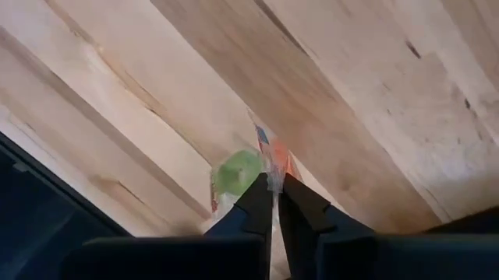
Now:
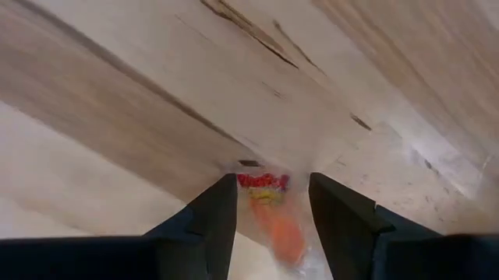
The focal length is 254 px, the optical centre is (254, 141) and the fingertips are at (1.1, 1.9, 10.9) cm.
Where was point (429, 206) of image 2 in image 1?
[459, 150]
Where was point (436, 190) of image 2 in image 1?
[469, 133]
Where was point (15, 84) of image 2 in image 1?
out of view
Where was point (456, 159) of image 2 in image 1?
[495, 104]
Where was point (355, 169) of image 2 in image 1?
[397, 97]
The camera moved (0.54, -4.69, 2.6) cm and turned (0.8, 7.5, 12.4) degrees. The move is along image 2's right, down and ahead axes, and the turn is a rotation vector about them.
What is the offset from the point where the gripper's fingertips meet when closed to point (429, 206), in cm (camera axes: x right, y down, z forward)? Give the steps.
In image 1: (459, 150)
Lens distortion: small
With the camera's turn undone = (459, 150) rotated by (-0.8, -7.5, -12.4) degrees = (407, 116)
Disparity in y = 116 - 206 = -90 px
Pixels from centre = 116 - 141 = -25 px
Depth = (focal length × move down - pixels from centre × move ahead) / disparity = (254 × (-4.69) - (-25) × 2.6) / (-90) = (-1191.26 - (-65)) / (-90) = -1126.26 / (-90) = 12.5 cm
Right of the camera ≈ 8.8 cm
Down from the camera ≈ 3.2 cm
From the fingertips = (right, down, depth) - fingertips = (8.8, 3.2, 12.5) - (1.1, 1.9, 10.9) = (7.7, 1.3, 1.6) cm
If I closed now, would that point be between the fingertips? no
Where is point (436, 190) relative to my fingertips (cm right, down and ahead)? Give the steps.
In image 1: (469, 133)
Lens distortion: small
With the camera's turn undone = (469, 133) rotated by (-0.8, -7.5, -12.4) degrees = (412, 99)
Disparity in y = 99 - 190 = -91 px
Pixels from centre = 99 - 141 = -42 px
Depth = (focal length × move down - pixels from centre × move ahead) / disparity = (254 × (-4.69) - (-42) × 2.6) / (-91) = (-1191.26 - (-109.2)) / (-91) = -1082.06 / (-91) = 11.9 cm
Right of the camera = (x - centre x) × depth / focal length = (436 - 254) × 11.9 / 254 = 8.5 cm
Down from the camera = (y - centre y) × depth / focal length = (190 - 141) × 11.9 / 254 = 2.3 cm
From the fingertips = (right, down, depth) - fingertips = (8.5, 2.3, 11.9) - (1.1, 1.9, 10.9) = (7.4, 0.4, 1.0) cm
If I closed now, would that point be between the fingertips? no
